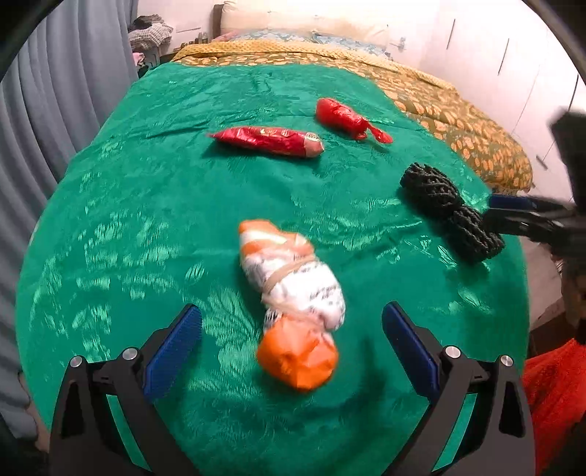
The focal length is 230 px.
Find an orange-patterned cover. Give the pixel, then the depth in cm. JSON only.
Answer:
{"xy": [458, 121], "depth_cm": 52.1}

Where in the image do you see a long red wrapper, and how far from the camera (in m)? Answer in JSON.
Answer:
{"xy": [271, 141], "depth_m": 0.214}

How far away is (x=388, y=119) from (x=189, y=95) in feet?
1.298

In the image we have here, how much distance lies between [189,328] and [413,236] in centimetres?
18.4

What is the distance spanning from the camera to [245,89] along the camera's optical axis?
1.206ft

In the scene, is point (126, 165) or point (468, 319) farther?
point (126, 165)

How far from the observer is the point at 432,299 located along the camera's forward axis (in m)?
0.144

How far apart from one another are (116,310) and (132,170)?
0.552 feet

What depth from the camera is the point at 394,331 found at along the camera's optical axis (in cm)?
9.6

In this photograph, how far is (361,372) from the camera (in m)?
0.113

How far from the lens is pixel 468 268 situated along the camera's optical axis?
6.49 inches

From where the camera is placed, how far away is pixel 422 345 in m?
0.071

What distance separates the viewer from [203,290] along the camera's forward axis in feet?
0.445

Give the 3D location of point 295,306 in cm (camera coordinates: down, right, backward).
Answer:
(2.9, 0.1, -10.5)

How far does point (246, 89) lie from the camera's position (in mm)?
368

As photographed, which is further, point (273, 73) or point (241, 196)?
point (273, 73)

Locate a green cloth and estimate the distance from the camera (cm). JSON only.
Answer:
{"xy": [147, 205], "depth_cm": 17.3}

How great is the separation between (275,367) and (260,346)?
1.2 centimetres

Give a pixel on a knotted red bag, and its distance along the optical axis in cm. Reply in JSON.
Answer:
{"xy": [348, 119], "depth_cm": 26.1}

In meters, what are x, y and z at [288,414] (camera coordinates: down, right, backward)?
(0.093, -0.002, -0.097)

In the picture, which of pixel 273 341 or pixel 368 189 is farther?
pixel 368 189
